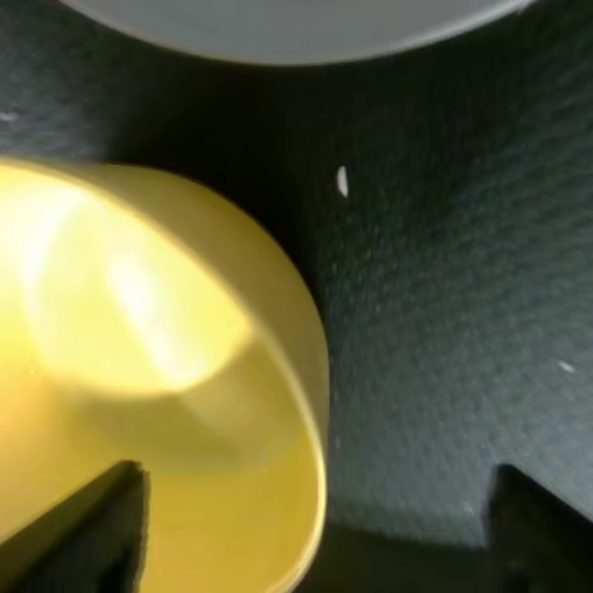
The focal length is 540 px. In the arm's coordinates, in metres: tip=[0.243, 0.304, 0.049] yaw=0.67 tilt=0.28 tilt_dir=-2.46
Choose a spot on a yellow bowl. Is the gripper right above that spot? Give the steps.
Yellow bowl: at (71, 330)
Going straight down, the gripper lands at: (374, 336)
Gap right in the picture ~ -0.088 m
Gap up in the picture ~ -0.004 m
Picture right, in the arm's axes = (cos(yaw), sin(yaw)) = (cos(0.67), sin(0.67)) = (0.784, 0.621)
Picture up, in the arm's axes = (-sin(yaw), cos(yaw)) = (-0.621, 0.784)
Move = gap right * picture right + gap up * picture up = -0.088 * (0.784, 0.621) + (-0.004) * (-0.621, 0.784) = (-0.067, -0.058) m
New position = tip + move = (0.243, 0.304) + (-0.067, -0.058) = (0.176, 0.246) m
Length of the move = sqrt((-0.067)**2 + (-0.058)**2) = 0.089 m
Lined up (within 0.02 m)? 0.089 >= 0.02, so no
